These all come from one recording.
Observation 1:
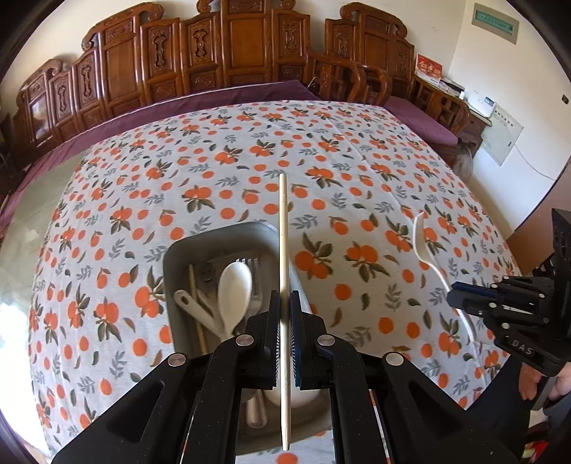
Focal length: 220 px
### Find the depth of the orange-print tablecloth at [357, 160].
15.6 in

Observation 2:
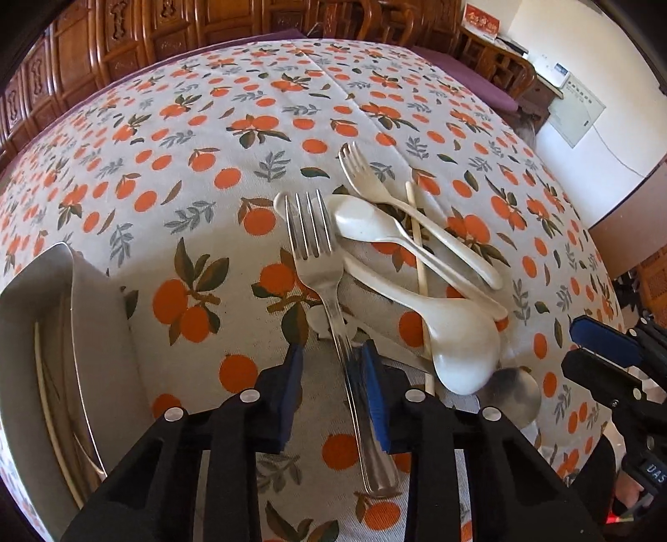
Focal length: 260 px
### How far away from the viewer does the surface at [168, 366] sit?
4.5 in

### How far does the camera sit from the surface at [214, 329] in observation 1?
7.8 in

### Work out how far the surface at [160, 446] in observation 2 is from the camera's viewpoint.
2.0 in

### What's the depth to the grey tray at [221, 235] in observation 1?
8.9 in

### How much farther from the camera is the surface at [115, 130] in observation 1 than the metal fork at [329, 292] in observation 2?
21.4 in

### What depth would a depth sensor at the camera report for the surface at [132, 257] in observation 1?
9.8 in

